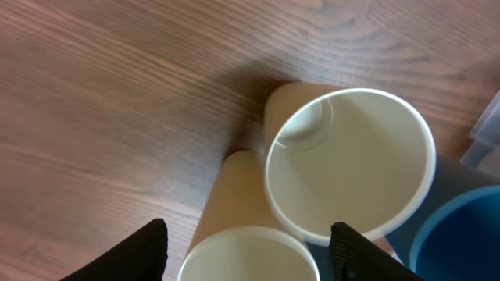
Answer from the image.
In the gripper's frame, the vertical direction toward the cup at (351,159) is down.
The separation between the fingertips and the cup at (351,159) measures 149 mm.
